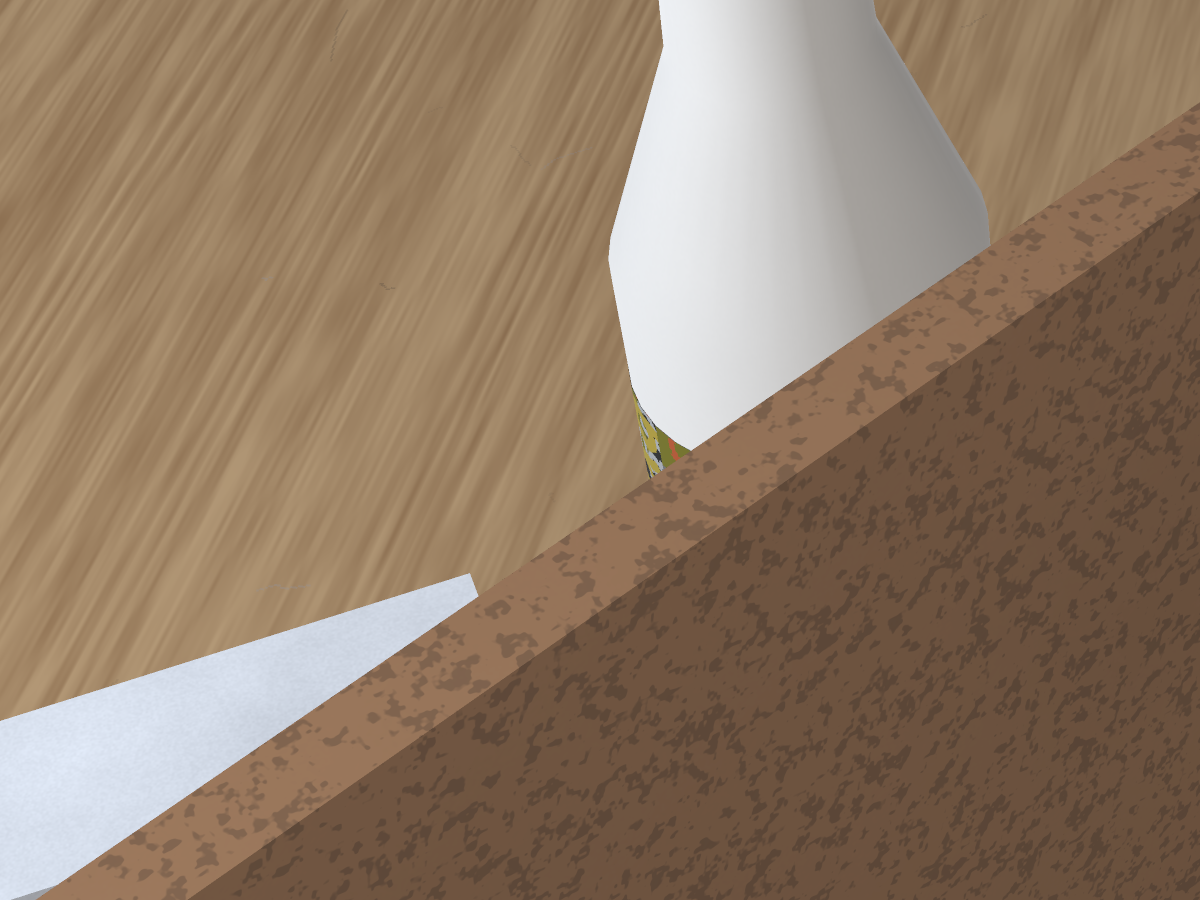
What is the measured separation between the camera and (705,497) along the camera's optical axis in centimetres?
35.9

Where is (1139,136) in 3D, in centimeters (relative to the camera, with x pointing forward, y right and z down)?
(73.2, 12.1, -7.0)

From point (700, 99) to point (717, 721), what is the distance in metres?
0.134

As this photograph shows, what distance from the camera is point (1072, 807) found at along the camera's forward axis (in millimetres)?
437

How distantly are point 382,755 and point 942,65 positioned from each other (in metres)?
0.450

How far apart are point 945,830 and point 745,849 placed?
0.039 meters

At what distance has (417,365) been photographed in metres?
0.712

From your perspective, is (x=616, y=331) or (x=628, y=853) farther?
(x=616, y=331)

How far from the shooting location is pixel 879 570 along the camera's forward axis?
380 millimetres

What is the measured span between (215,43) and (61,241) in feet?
0.251

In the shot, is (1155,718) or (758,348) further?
(758,348)

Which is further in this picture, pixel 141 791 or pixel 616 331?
pixel 616 331

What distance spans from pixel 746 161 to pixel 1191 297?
4.03 inches

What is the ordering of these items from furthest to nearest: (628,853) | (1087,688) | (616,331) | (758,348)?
(616,331) > (758,348) > (1087,688) > (628,853)

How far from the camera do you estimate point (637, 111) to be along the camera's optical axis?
76.5cm

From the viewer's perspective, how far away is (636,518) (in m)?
0.358

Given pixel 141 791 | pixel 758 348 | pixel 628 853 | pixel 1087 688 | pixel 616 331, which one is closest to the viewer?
pixel 628 853

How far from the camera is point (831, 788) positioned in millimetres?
396

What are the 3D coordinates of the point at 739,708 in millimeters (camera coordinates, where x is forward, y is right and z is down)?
(375, 16, 30)

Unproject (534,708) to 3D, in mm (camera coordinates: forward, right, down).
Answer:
(350, -7, 28)

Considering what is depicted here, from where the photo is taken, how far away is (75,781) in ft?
1.958

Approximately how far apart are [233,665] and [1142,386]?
25.9cm

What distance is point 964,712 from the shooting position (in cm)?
40.7
